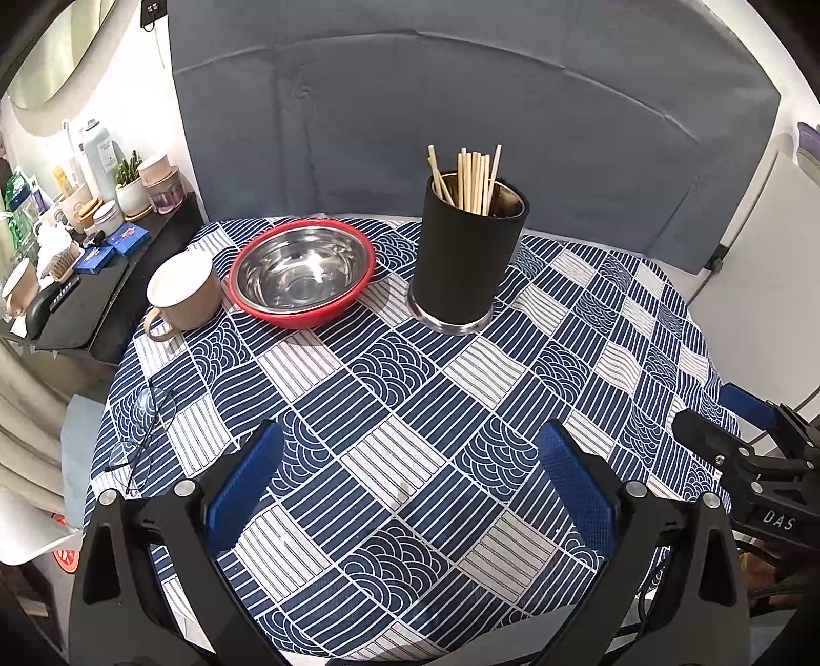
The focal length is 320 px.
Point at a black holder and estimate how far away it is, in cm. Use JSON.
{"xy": [468, 262], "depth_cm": 30.5}
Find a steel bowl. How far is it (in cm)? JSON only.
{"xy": [303, 269], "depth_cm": 39.8}
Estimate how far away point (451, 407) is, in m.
0.327
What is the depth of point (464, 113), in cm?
36.8
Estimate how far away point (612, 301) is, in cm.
46.0
